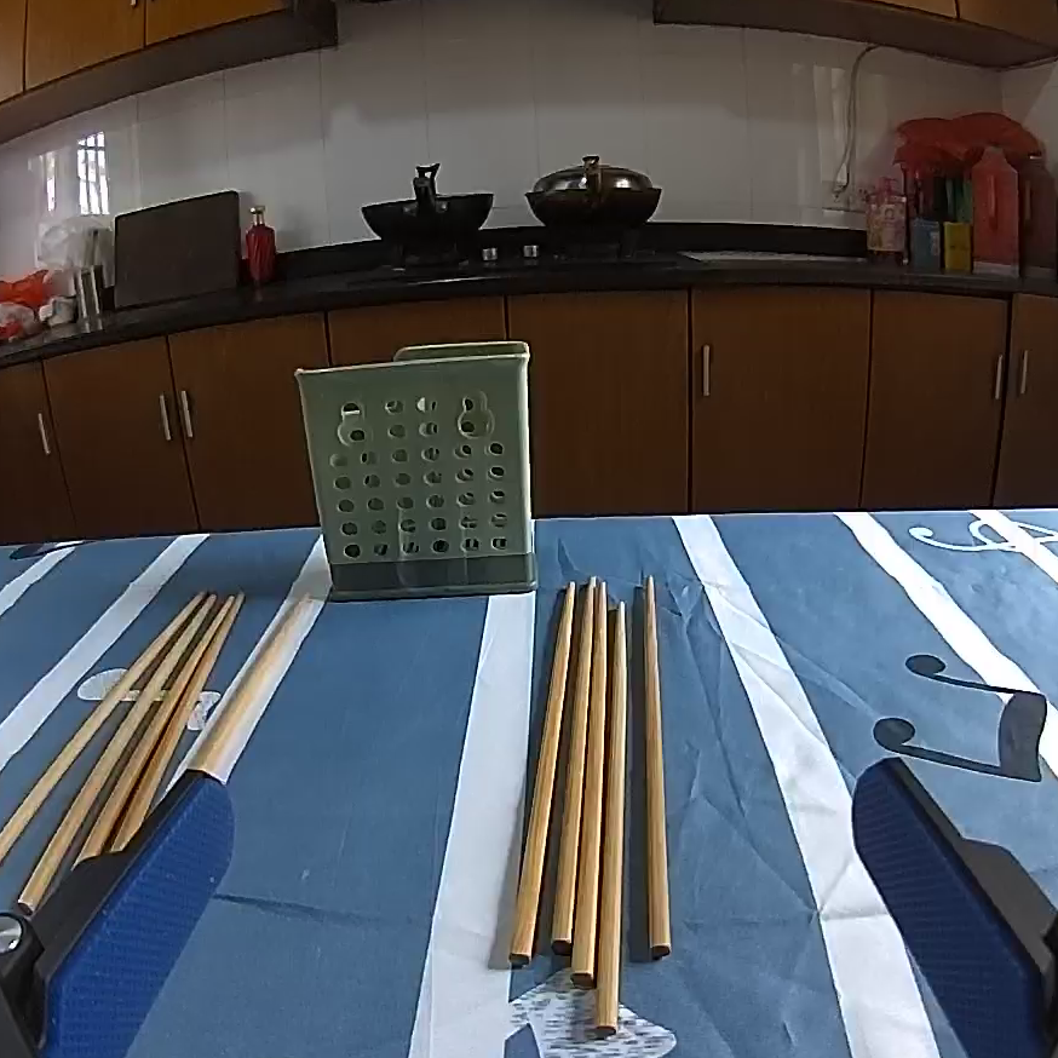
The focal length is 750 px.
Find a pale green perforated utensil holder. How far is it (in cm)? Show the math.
Location: (421, 467)
Opposite edges: (312, 476), (527, 466)
Size in the image = √((527 − 312)² + (476 − 466)²) = 215 px
Actual size ≈ 12.9 cm
Distance from the camera = focal length × actual size / size in the image = 750 × 12.9 / 215 = 45.0 cm
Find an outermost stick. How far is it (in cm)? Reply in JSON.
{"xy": [562, 637], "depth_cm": 40.1}
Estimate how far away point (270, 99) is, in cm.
176.5
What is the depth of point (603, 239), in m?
1.68
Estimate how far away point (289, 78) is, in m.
1.74
